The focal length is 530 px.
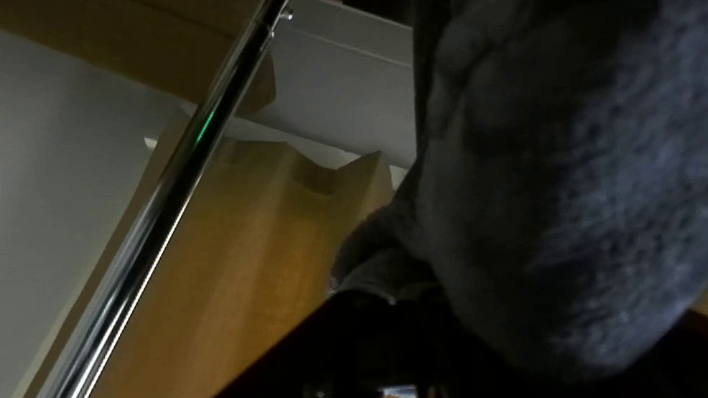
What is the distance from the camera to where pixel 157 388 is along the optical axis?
3.583 feet

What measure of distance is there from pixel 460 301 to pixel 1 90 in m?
1.497

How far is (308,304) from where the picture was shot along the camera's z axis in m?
1.213

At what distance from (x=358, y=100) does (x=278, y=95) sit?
23.4 centimetres

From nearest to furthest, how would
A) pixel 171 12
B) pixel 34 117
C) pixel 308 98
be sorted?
1. pixel 171 12
2. pixel 34 117
3. pixel 308 98

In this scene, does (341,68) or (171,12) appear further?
(341,68)

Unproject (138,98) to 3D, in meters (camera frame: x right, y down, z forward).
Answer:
(-0.533, -0.248, 1.355)

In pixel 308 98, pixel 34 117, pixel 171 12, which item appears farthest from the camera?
pixel 308 98

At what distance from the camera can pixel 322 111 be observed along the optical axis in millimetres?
1549

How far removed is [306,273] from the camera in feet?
4.067

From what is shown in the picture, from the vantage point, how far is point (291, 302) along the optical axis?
1209 mm

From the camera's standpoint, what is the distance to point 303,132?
4.988 ft

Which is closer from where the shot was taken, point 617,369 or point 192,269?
point 617,369

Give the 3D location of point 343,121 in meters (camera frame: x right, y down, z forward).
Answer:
(-0.028, -0.223, 1.537)

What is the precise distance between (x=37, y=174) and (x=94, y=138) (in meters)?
0.145

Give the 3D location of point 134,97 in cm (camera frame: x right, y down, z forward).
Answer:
(-54.3, -25.2, 135.4)

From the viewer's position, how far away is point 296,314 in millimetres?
1201

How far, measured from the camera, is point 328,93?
5.162 feet

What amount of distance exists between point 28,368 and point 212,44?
0.757 meters

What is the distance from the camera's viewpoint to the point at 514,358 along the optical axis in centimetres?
9.4

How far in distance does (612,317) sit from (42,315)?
4.206 ft

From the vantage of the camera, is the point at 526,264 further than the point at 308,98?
No

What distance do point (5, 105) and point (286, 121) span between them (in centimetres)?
66.8
